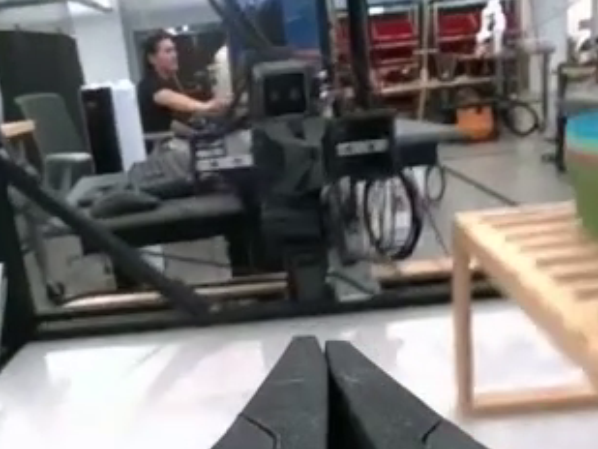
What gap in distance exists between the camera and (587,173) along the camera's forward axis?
1.293 ft

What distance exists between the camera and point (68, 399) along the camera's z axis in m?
0.66

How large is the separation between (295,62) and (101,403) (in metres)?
0.40

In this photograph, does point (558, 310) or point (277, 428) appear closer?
point (277, 428)

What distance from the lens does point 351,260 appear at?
0.82 meters

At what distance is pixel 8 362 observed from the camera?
773 mm

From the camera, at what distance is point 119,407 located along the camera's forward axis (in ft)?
2.08

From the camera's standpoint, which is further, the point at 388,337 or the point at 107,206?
the point at 107,206

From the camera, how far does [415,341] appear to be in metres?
0.72

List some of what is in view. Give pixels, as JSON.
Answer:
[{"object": "person", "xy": [165, 80]}]

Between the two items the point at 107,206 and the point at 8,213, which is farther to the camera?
the point at 107,206

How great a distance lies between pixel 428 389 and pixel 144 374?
0.32 meters

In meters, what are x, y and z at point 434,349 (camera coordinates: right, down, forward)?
(0.148, 0.138, 0.692)

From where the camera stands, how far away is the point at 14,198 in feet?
2.73

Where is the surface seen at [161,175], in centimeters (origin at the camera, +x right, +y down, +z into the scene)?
(-35.3, -12.5, 159.7)

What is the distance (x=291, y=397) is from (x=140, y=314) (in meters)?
0.81

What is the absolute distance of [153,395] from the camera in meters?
0.65

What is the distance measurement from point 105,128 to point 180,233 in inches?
52.04
